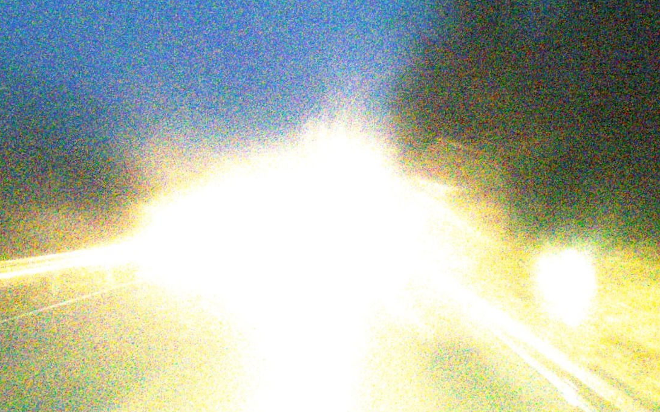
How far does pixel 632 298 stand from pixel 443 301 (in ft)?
19.1

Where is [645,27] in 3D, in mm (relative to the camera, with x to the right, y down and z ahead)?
(6994, -3792, 21381)

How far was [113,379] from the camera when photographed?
912cm

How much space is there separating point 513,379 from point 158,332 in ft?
18.0

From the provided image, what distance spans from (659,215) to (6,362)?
13188 mm

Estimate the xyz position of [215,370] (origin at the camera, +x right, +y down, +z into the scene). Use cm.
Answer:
(-111, 154, 961)

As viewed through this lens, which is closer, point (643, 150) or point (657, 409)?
point (657, 409)

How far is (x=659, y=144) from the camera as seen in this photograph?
19073 mm

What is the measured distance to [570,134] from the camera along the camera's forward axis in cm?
3026

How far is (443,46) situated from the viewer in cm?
4086

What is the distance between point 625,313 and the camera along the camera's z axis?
12433 millimetres

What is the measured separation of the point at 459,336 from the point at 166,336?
3755 mm

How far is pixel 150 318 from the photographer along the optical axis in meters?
14.4

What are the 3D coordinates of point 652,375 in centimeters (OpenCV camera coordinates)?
(284, 143, 846)

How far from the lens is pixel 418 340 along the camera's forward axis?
1230cm

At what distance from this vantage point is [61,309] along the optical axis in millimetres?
15806

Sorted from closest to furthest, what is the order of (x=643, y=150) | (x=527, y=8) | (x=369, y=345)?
(x=369, y=345) < (x=643, y=150) < (x=527, y=8)

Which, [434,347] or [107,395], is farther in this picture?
[434,347]

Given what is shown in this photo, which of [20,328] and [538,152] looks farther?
[538,152]

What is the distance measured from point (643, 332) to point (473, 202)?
39228 millimetres

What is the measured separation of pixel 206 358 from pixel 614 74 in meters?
15.0

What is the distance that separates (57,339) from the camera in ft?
39.4

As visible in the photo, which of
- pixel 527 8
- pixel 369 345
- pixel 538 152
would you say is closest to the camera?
pixel 369 345
